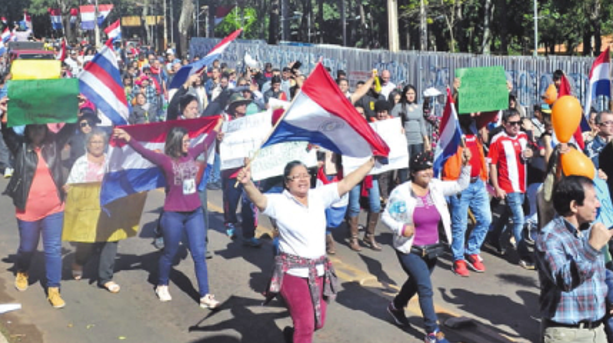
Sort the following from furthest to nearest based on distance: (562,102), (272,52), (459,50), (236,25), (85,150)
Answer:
(236,25) → (459,50) → (272,52) → (85,150) → (562,102)

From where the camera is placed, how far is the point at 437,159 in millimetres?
8817

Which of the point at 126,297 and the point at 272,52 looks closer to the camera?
the point at 126,297

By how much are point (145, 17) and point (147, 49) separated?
20.4 metres

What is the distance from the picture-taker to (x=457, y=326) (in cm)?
785

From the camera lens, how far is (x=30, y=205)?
870 centimetres

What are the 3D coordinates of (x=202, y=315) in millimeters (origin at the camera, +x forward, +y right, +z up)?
(8424, -930, -1280)

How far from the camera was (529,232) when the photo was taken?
1018cm

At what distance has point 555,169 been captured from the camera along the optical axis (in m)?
6.43

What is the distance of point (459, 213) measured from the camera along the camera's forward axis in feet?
32.4

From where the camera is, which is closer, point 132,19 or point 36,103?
point 36,103

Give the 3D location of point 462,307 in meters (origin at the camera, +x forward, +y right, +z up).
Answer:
(8.52, 1.41, -1.23)

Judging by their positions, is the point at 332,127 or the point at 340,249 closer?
the point at 332,127

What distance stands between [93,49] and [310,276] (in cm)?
3790

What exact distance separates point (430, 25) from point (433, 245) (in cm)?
5043

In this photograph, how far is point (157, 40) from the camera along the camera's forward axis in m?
77.2

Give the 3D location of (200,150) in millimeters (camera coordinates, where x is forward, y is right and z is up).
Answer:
(8774, -986, 193)

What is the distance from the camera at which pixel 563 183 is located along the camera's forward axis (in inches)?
196

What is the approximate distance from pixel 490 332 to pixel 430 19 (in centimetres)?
4346

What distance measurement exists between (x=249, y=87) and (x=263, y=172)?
647cm

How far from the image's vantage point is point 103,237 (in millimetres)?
9217

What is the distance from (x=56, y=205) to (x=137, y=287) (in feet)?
4.01

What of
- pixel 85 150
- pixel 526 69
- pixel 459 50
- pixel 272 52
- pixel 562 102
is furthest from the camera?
pixel 459 50
